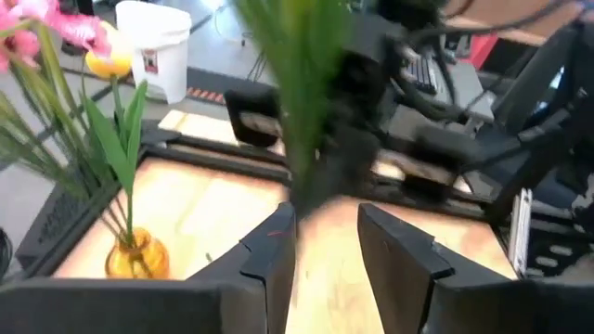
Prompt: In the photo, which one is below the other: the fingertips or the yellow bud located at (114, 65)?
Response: The fingertips

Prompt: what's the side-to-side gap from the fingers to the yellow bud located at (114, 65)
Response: 167 mm to the left

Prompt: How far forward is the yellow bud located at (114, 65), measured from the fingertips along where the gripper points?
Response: About 170 mm

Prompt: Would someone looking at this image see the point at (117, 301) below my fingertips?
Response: Yes

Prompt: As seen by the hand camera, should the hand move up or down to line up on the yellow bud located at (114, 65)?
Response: Up

